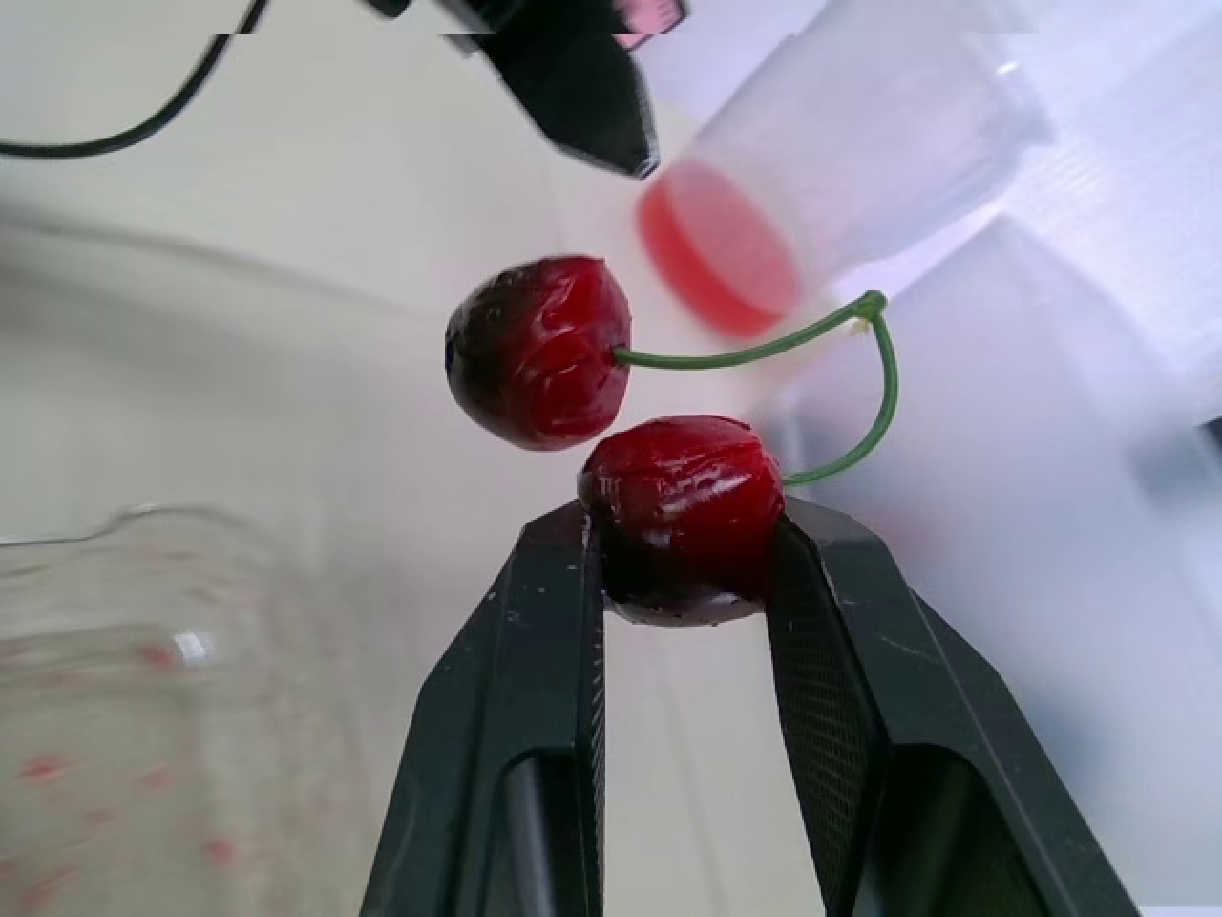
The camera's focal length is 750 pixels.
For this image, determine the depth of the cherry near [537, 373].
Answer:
102 millimetres
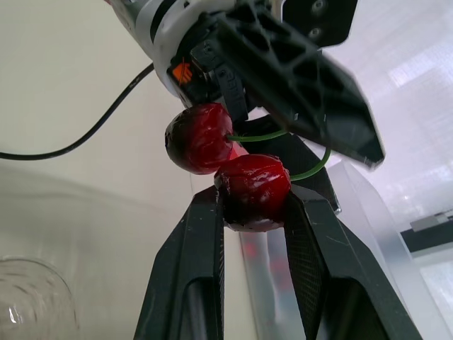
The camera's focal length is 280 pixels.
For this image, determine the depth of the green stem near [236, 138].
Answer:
113 millimetres
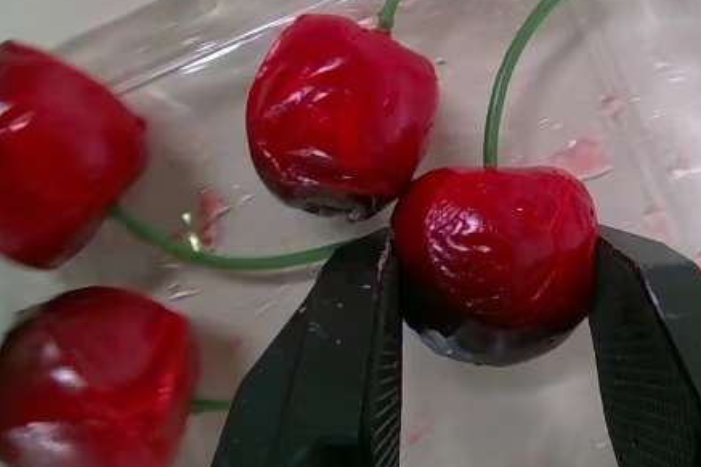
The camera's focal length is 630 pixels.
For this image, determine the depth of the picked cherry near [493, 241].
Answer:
83 millimetres
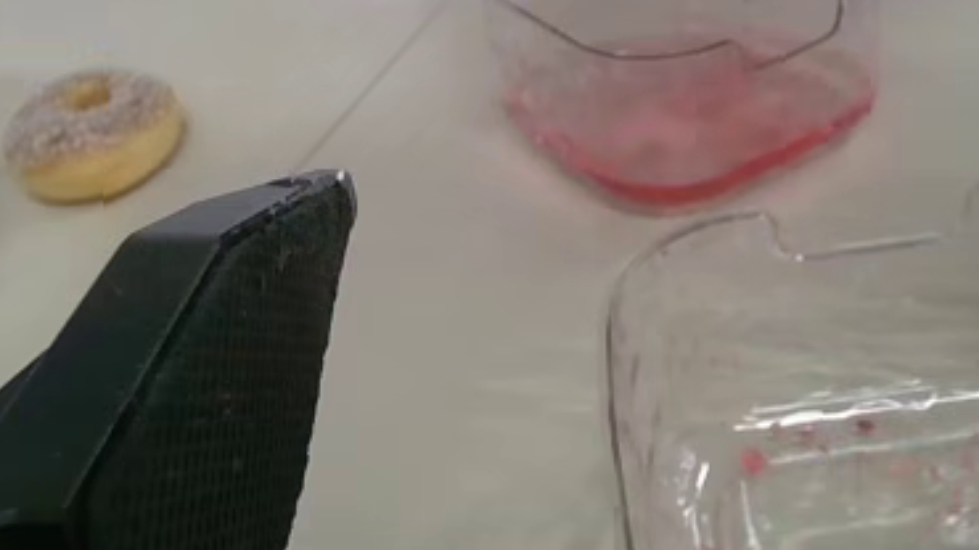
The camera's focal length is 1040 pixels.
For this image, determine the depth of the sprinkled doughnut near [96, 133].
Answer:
468 millimetres
